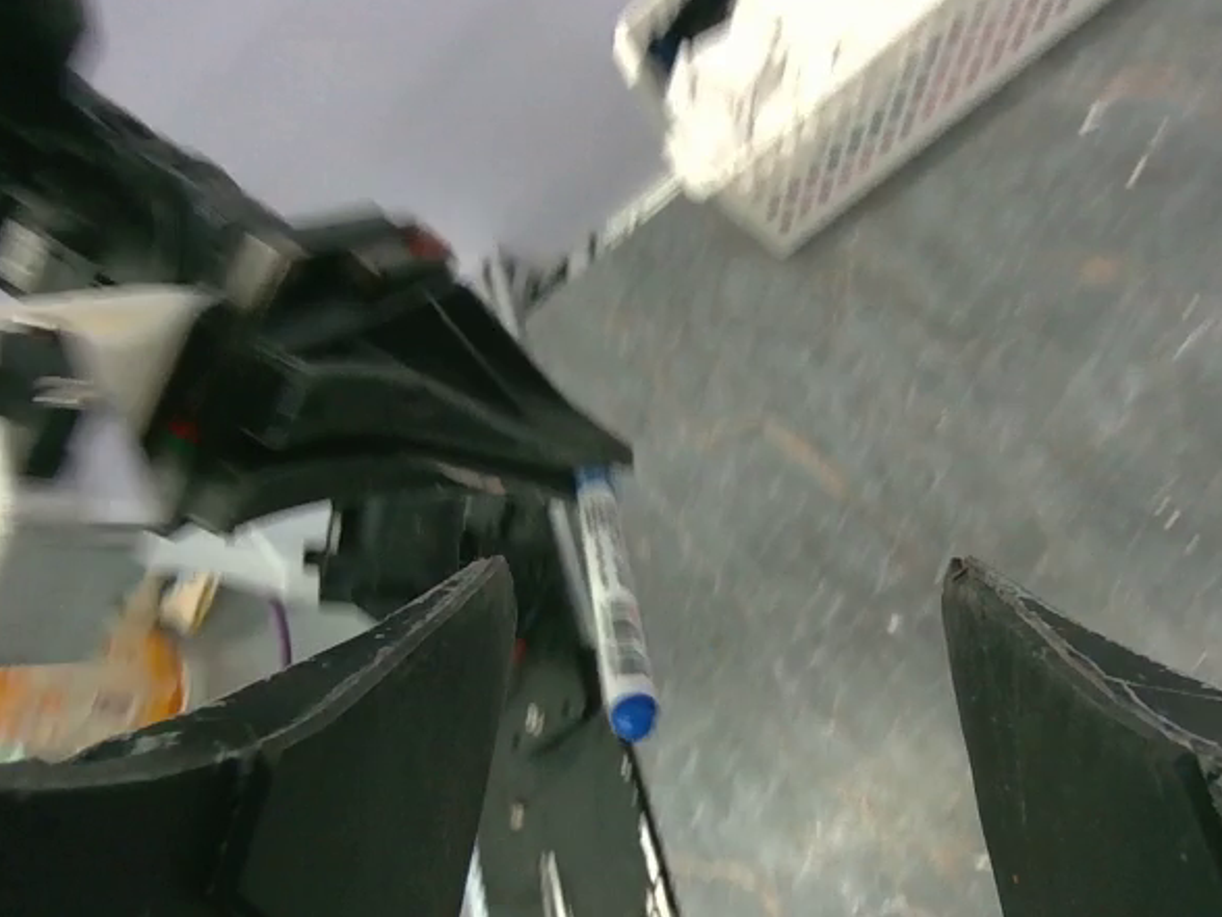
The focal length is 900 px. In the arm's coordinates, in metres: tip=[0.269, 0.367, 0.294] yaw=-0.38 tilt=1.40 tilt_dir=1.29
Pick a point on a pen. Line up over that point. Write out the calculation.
Pen: pixel (622, 658)
Going straight down, the gripper lands at: (1080, 794)
Gap right in the image ≈ -0.059 m
Gap up in the image ≈ 0.008 m
Image right, in the arm's axes = (cos(yaw), sin(yaw)) = (cos(-0.38), sin(-0.38)) = (0.929, -0.371)
Image up, in the arm's axes = (-sin(yaw), cos(yaw)) = (0.371, 0.929)
Move = gap right × image right + gap up × image up = -0.059 × (0.929, -0.371) + 0.008 × (0.371, 0.929) = (-0.052, 0.029) m
Goal = tip + move = (0.269, 0.367) + (-0.052, 0.029) = (0.217, 0.396) m
Length of the move = √((-0.052)² + 0.029²) = 0.060 m
Lined up to begin with (within 0.02 m)? 0.060 ≥ 0.02, so no
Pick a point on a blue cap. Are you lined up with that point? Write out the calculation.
Blue cap: pixel (634, 710)
Going straight down, the gripper lands at: (1080, 794)
Gap right in the image ≈ -0.053 m
Gap up in the image ≈ -0.006 m (measured in the arm's xy plane; from this camera angle, the point appears above the landing spot)
Image right, in the arm's axes = (cos(yaw), sin(yaw)) = (cos(-0.38), sin(-0.38)) = (0.929, -0.371)
Image up, in the arm's axes = (-sin(yaw), cos(yaw)) = (0.371, 0.929)
Move = gap right × image right + gap up × image up = -0.053 × (0.929, -0.371) + (-0.006) × (0.371, 0.929) = (-0.051, 0.014) m
Goal = tip + move = (0.269, 0.367) + (-0.051, 0.014) = (0.218, 0.381) m
Length of the move = √((-0.051)² + 0.014²) = 0.053 m
Lined up (within 0.02 m)? 0.053 ≥ 0.02, so no
